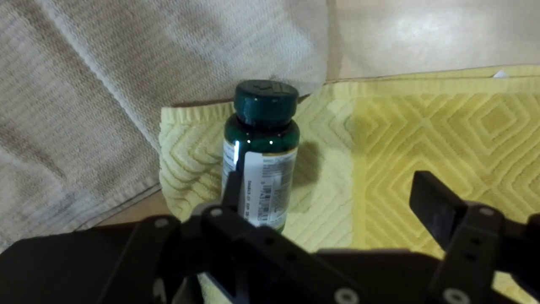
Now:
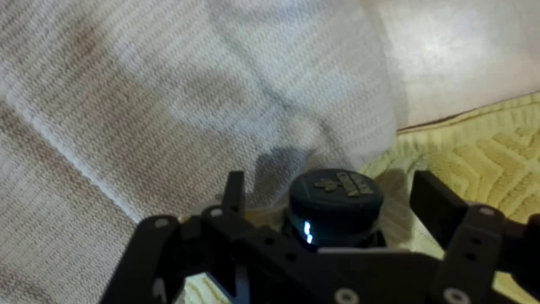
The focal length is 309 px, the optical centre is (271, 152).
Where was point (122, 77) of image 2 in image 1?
out of view
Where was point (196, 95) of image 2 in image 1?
[187, 23]
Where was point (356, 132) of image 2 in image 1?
[300, 73]
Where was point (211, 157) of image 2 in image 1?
[191, 74]
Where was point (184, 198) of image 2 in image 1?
[167, 102]
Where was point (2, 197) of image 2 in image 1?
[24, 76]
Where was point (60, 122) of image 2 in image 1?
[78, 24]
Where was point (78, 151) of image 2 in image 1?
[90, 50]
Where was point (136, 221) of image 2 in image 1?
[127, 113]
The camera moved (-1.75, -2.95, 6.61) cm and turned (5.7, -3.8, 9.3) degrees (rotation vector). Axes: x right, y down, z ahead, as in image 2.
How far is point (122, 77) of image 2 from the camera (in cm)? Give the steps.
In image 1: out of view, so can't triangulate
Estimated depth ≈ 17.2 cm
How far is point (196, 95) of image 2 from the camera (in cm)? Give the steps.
In image 1: (187, 23)
Lens distortion: small
Without the rotation = (187, 23) rotated by (-5.7, 3.8, -9.3) degrees = (195, 72)
Shift in y = 72 - 95 = -23 px
Pixels from centre = 72 - 152 = -80 px
Depth = (focal length · move down - pixels from centre · move ahead) / shift = (309 · (-2.95) - (-80) · 6.61) / (-23) = (-911.55 - (-528.8)) / (-23) = -382.75 / (-23) = 16.6 cm
